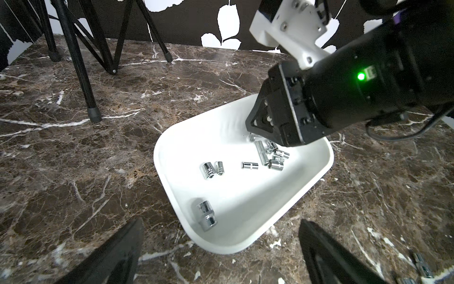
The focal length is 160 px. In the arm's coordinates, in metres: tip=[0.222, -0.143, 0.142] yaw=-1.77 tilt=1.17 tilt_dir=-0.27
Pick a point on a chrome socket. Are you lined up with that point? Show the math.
Chrome socket: pixel (208, 221)
Going straight down, the gripper lands at: (210, 245)
Offset right in the picture ≈ 0.001 m
Offset up in the picture ≈ 0.030 m
Picture right, in the arm's axes = (cos(yaw), sin(yaw)) = (cos(-1.77), sin(-1.77)) = (-0.198, -0.980)
Picture up, in the arm's axes = (-sin(yaw), cos(yaw)) = (0.980, -0.198)
Move = offset right * picture right + offset up * picture up = 0.001 * (-0.198, -0.980) + 0.030 * (0.980, -0.198) = (0.029, -0.007) m
Target = tip + move = (0.222, -0.143) + (0.029, -0.007) = (0.251, -0.150) m
Length of the move = sqrt(0.029^2 + (-0.007)^2) = 0.030 m
Lined up (within 0.02 m)? 0.030 >= 0.02, so no
